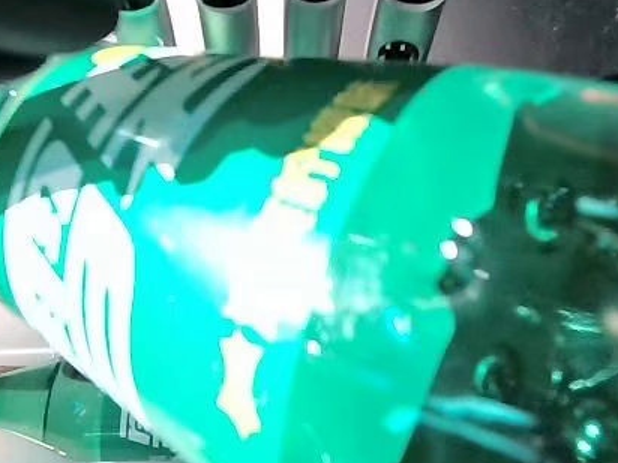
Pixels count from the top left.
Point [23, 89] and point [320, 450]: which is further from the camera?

Point [23, 89]

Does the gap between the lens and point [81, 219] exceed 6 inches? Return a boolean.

False

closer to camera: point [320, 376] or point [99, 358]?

Point [320, 376]

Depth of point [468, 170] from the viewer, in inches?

Approximately 2.6 inches

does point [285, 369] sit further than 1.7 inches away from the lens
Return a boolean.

True

